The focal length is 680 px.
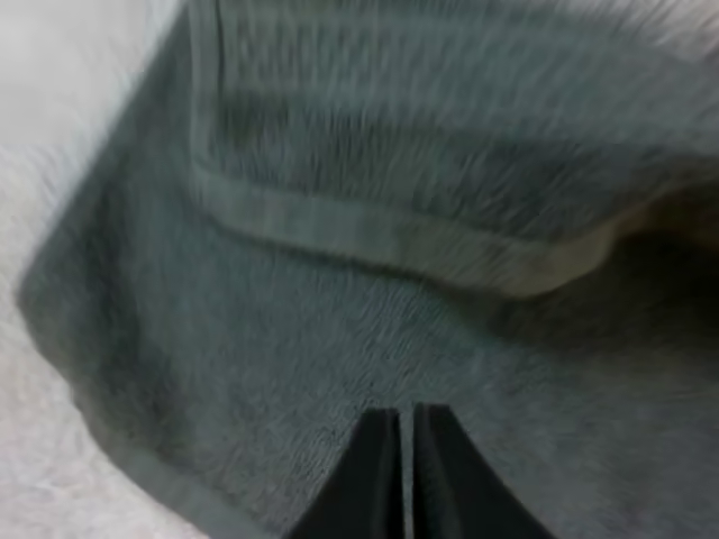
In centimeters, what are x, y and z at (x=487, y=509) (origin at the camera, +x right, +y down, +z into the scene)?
(1.5, 2.9, 8.8)

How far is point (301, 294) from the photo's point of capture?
24.0cm

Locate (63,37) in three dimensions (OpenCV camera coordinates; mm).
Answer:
(-114, -91, 259)

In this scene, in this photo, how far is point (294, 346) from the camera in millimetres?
245

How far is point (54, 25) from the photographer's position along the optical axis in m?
0.259

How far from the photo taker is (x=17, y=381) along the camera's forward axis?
0.279 m

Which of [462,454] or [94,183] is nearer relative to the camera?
[462,454]

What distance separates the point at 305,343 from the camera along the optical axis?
0.798 feet

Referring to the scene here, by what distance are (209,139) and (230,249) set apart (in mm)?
39

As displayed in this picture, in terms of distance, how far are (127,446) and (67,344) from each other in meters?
0.047

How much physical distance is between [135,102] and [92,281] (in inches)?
2.87

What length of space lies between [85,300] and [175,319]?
0.138 feet

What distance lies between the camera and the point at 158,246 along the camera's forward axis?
10.21 inches

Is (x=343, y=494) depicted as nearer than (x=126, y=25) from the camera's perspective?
Yes

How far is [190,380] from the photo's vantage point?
260 mm

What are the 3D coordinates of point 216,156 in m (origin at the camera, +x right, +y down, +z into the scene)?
(-0.053, -0.044, 0.242)

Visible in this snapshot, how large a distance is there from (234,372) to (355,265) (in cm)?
6.3

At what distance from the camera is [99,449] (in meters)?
0.275

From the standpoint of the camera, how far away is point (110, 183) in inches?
10.40

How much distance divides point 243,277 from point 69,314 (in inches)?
3.14

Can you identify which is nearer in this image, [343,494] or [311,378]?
[343,494]
